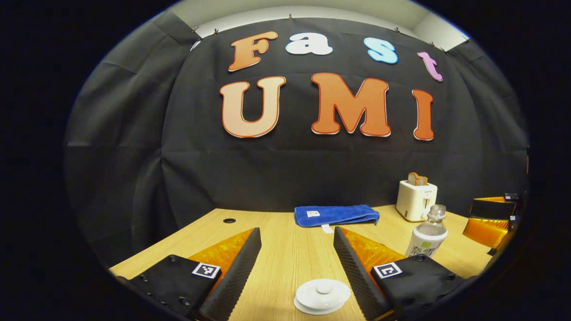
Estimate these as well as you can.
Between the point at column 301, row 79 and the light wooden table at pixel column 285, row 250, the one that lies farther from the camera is the point at column 301, row 79.
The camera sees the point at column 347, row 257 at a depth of 9.4 cm.
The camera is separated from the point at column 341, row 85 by 56.6 cm.
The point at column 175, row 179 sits 64.5 cm from the camera.
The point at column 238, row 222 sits 58.8 cm from the camera.
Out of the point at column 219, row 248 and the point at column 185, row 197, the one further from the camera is the point at column 185, row 197.
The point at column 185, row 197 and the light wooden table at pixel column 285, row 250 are 59.7 cm apart.
